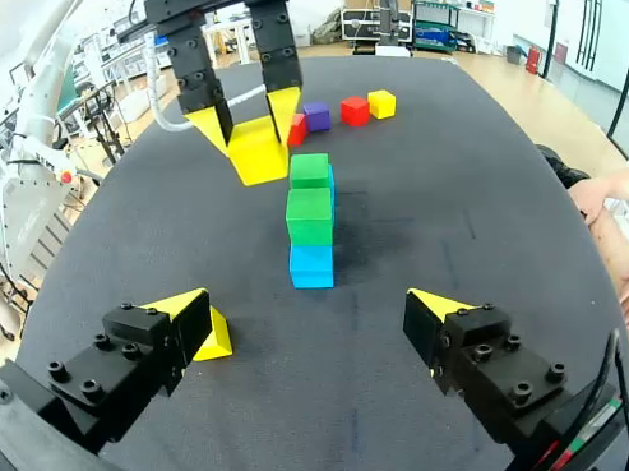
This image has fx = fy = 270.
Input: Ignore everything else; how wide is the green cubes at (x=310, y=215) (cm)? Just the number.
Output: 2.9
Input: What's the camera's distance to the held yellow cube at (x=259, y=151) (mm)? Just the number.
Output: 156
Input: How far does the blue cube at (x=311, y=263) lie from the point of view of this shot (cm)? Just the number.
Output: 18.5
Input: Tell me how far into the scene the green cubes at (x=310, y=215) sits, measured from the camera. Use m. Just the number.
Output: 0.176
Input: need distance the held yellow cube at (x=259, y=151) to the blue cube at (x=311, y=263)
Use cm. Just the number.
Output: 8.4
